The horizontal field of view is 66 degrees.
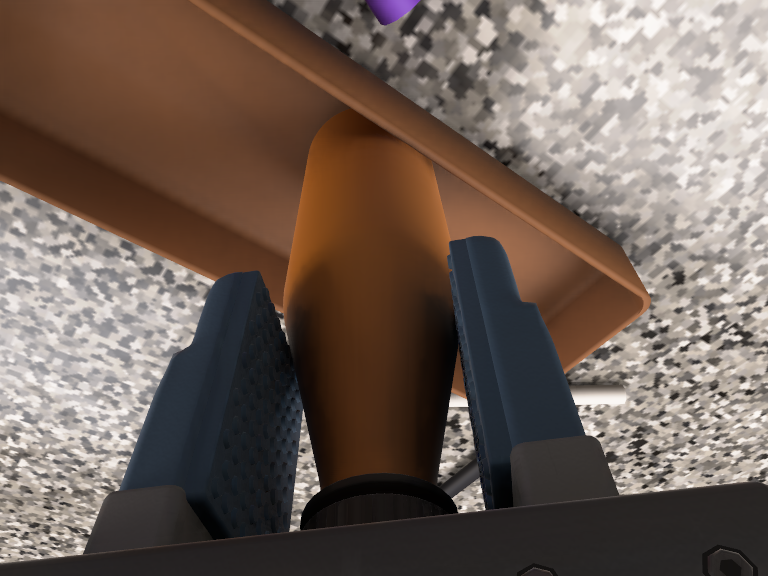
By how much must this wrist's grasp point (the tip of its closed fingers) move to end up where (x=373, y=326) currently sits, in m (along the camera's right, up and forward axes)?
(0.001, 0.000, -0.018)

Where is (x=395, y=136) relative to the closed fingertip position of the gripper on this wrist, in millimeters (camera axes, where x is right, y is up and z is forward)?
(7, 53, 47)

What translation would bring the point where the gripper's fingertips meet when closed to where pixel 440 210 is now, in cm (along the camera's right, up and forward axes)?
(1.9, 2.9, 3.0)

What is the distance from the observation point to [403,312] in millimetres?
117

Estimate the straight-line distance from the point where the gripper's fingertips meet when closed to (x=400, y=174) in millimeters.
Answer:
47

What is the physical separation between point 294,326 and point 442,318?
3.2 cm

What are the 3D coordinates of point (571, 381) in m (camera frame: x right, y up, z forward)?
(0.097, -0.048, 0.305)

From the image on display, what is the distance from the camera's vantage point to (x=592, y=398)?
0.982 ft

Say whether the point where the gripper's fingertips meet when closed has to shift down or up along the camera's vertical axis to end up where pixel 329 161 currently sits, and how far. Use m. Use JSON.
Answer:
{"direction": "up", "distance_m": 0.044}

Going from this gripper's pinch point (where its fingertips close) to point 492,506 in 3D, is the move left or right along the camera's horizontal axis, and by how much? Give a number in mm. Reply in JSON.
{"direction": "right", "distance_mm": 19}

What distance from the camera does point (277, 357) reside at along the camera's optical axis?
0.12 meters

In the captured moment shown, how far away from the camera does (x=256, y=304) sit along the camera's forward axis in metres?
0.12

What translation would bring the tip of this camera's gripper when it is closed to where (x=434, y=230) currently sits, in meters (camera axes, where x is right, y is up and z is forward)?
(0.015, 0.022, 0.012)

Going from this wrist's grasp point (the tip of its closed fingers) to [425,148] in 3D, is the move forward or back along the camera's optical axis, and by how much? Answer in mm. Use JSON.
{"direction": "forward", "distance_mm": 49}

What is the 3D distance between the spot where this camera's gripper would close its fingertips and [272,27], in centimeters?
9.4

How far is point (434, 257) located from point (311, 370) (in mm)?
39

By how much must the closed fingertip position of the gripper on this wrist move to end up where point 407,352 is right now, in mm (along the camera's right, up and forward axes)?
(8, -5, -20)

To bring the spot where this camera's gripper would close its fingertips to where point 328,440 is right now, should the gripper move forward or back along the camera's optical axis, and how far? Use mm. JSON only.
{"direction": "back", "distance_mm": 29}

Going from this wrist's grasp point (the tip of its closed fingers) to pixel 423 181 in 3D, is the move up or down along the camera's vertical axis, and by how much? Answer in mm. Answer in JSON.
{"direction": "up", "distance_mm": 37}

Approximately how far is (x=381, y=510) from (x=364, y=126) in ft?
0.42
